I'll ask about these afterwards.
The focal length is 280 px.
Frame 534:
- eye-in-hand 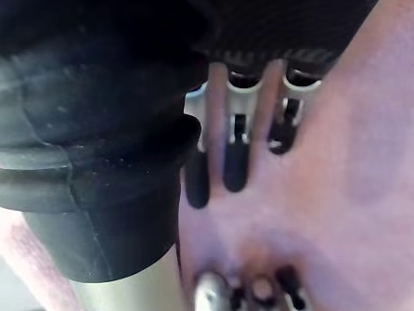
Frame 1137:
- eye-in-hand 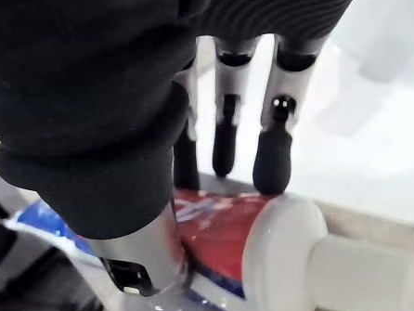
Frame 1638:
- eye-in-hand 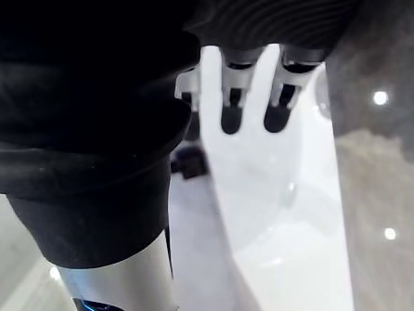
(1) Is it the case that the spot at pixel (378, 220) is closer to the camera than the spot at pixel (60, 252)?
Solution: no
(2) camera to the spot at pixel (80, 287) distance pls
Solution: 69 millimetres
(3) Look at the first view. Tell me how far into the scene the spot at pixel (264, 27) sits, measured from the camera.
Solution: 74 millimetres
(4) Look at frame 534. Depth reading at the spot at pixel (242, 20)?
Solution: 72 millimetres
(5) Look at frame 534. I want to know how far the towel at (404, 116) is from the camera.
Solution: 123 millimetres
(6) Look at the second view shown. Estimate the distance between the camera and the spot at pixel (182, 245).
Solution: 105 millimetres
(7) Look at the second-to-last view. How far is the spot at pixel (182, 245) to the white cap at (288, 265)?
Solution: 38 millimetres
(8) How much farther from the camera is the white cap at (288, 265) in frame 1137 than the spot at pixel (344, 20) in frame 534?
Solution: 25 millimetres
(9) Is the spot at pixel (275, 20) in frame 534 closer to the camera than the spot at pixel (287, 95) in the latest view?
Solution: yes
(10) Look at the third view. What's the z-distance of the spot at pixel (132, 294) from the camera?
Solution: 73 millimetres
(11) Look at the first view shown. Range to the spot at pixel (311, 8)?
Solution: 68 millimetres
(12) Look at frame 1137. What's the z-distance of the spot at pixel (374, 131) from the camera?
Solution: 297 millimetres
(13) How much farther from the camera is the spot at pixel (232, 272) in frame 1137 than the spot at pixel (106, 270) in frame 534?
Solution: 25 millimetres
